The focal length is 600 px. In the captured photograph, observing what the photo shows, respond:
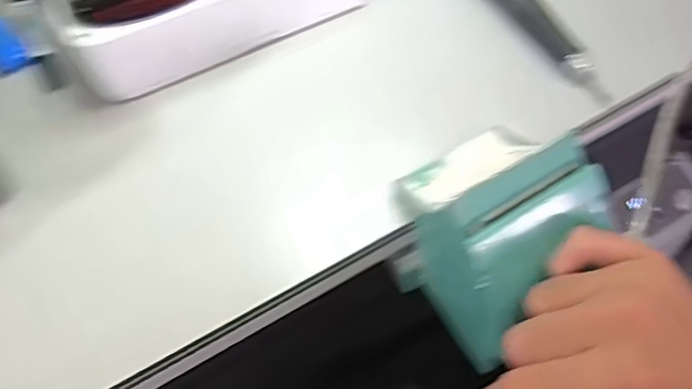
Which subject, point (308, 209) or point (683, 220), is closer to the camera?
point (308, 209)

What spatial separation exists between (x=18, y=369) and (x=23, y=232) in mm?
77

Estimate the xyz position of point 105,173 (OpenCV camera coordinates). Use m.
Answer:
(-0.155, -0.016, 0.424)

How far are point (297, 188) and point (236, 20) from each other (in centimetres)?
12.8

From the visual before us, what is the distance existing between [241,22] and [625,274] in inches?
11.90

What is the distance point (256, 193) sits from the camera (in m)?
0.452

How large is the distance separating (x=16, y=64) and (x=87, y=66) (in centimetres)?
7.0

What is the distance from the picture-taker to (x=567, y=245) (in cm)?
26.6

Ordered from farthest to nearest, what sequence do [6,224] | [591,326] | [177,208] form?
[177,208], [6,224], [591,326]

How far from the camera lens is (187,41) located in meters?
0.413

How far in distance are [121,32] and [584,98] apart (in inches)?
11.66

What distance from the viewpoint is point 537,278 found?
0.271 m

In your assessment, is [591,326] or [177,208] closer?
[591,326]

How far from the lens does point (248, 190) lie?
0.450 metres

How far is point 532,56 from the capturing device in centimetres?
39.7

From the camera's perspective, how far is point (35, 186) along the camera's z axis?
404 mm

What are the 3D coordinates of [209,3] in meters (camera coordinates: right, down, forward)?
(-0.088, -0.127, 0.402)

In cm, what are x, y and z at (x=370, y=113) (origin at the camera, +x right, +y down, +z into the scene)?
(2.0, -6.2, 44.9)

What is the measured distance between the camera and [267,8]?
1.380 ft

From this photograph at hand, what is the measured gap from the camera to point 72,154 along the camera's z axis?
1.375 ft

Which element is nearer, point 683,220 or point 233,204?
point 233,204

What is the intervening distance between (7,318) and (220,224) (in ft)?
0.425

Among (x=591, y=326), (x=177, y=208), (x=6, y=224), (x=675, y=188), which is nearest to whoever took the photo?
(x=591, y=326)
